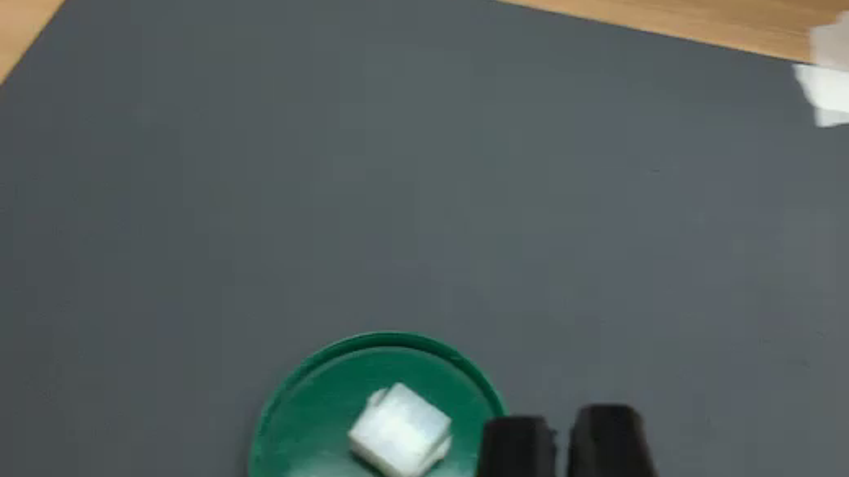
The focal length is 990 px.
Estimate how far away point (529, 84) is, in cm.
48.3
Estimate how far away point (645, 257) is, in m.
0.42
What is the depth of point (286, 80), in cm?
46.1
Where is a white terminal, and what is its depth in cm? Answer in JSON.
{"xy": [400, 433], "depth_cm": 32.9}
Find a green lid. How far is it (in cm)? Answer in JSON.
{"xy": [299, 450], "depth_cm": 33.5}
